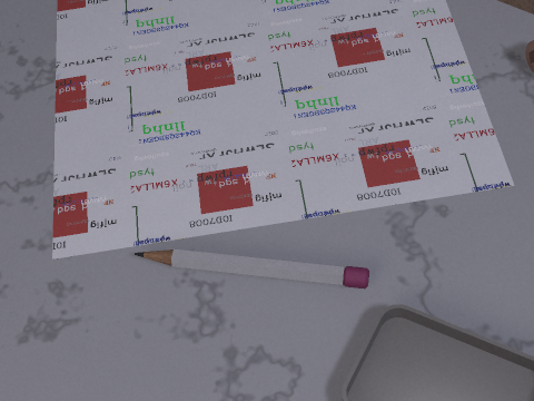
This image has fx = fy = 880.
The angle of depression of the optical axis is 54°.
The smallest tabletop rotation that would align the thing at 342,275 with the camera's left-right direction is 10°.
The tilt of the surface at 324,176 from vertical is 90°.
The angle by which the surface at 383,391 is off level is 0°.
